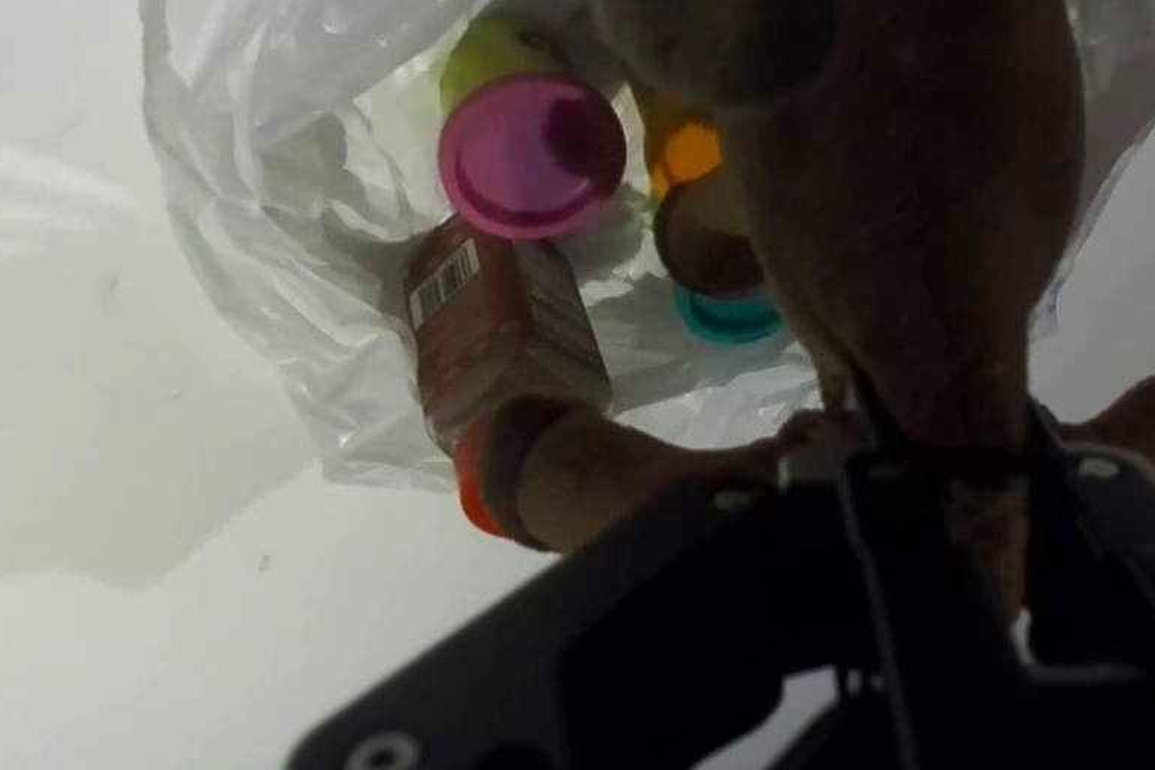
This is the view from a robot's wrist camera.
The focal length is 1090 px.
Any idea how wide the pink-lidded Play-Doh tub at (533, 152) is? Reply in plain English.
1.9 inches, roughly.

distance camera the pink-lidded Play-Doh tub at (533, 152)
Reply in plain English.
It's 11.7 inches away.

